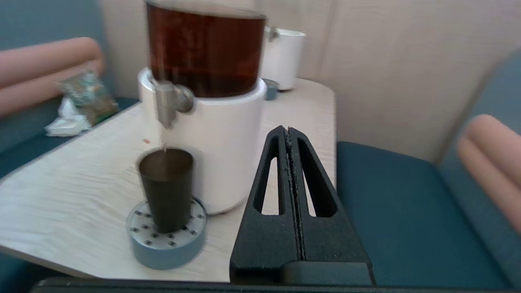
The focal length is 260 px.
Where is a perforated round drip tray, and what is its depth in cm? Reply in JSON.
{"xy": [167, 239], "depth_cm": 39.3}
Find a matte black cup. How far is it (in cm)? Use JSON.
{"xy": [165, 187], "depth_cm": 34.5}
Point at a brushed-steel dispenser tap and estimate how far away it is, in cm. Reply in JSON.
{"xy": [165, 101], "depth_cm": 32.5}
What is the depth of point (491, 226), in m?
0.918
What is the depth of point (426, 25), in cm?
112.3
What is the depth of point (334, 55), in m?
1.278
